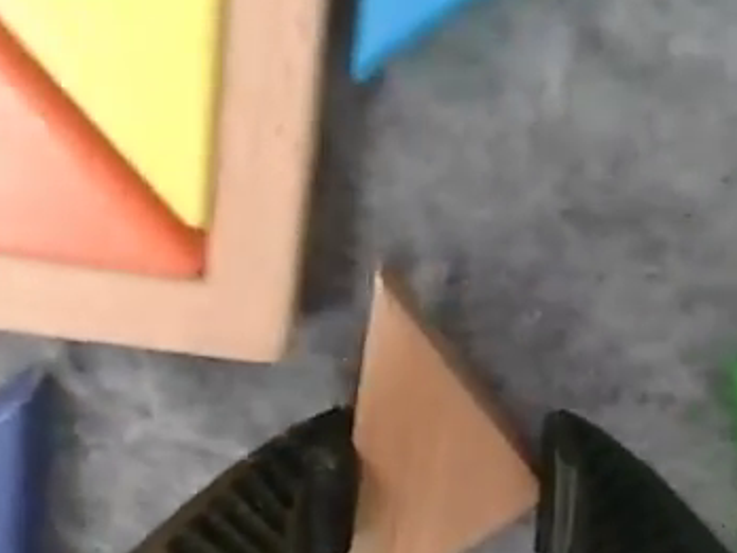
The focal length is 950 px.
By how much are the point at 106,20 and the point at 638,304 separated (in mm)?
65

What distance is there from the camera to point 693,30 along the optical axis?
9.8 cm

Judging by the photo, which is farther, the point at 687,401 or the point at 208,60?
the point at 687,401

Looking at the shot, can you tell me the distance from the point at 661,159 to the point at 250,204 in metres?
0.04

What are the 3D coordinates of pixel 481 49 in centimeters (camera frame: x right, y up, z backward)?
(1.2, 2.4, -10.2)

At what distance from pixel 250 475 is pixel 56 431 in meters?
0.03

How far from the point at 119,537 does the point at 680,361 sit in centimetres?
7.7

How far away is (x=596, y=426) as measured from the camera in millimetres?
115

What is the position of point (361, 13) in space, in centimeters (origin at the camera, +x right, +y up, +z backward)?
(-0.1, 2.6, -9.5)

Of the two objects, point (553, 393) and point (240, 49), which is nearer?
point (240, 49)

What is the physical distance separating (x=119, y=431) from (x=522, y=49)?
0.226 ft

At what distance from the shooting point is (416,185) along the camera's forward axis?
0.11 m

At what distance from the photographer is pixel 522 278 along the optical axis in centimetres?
11.2

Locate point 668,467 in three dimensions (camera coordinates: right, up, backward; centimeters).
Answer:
(3.9, -2.5, -12.0)

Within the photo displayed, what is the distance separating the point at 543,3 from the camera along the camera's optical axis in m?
0.10

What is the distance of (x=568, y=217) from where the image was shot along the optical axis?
0.354ft

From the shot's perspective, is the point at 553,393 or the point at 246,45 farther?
the point at 553,393

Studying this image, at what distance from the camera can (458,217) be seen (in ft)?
0.36

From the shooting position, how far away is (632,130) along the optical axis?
0.10m

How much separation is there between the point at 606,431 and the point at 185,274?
2.17 inches

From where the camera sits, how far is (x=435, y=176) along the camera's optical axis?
10.8 centimetres
